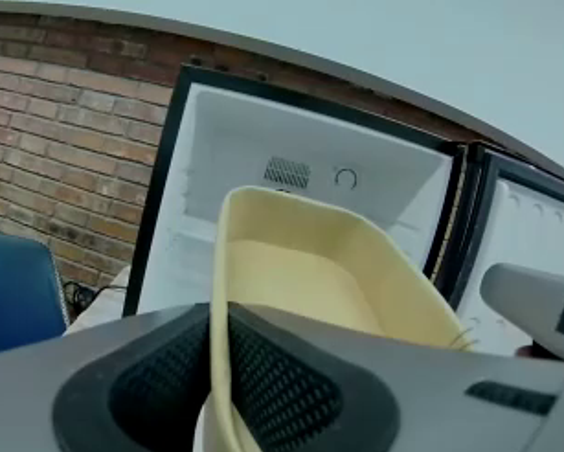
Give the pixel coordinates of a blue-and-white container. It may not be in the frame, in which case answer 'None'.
None
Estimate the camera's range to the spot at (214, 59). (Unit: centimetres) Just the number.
67.8
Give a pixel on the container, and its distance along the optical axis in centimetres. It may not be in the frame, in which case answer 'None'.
(329, 271), 20.5 centimetres
